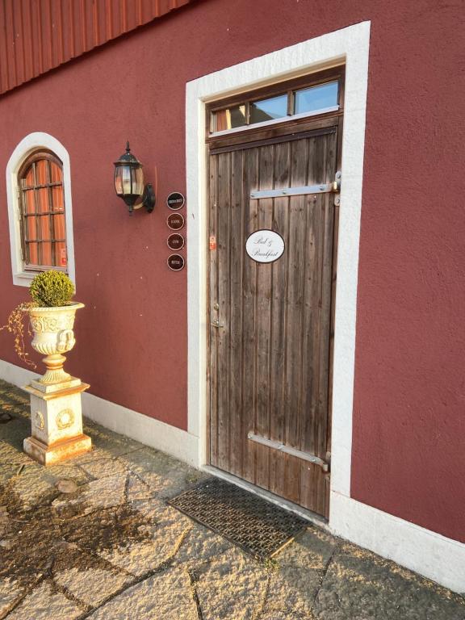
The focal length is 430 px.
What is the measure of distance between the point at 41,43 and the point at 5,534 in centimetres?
468

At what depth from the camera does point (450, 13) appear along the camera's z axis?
7.00ft

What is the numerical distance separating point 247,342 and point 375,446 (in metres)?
1.15

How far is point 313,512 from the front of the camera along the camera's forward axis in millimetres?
2973

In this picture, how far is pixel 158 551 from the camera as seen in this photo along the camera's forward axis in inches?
103

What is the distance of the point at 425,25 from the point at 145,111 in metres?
2.28

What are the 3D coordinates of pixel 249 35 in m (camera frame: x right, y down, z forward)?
(0.11, -1.86, 2.92)

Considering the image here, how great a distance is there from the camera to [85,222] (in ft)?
14.5

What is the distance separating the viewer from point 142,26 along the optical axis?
357 centimetres

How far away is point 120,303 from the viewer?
418 centimetres

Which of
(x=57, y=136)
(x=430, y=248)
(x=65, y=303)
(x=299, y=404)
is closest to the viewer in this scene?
(x=430, y=248)

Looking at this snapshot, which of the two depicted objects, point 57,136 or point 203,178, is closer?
point 203,178

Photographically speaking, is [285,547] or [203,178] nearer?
[285,547]

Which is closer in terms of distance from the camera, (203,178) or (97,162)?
(203,178)

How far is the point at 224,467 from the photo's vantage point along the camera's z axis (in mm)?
3527

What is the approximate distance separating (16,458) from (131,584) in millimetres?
2019

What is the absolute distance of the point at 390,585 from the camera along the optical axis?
7.72 ft

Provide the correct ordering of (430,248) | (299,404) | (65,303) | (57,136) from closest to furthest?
(430,248) < (299,404) < (65,303) < (57,136)

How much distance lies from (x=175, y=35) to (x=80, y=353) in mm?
3187

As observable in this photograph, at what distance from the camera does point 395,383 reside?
8.13 feet

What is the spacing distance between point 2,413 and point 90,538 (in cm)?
274

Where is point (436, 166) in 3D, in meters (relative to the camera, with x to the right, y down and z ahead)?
(1.05, -0.74, 2.23)

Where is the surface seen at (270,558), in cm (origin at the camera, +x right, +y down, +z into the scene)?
(22, 147, 256)
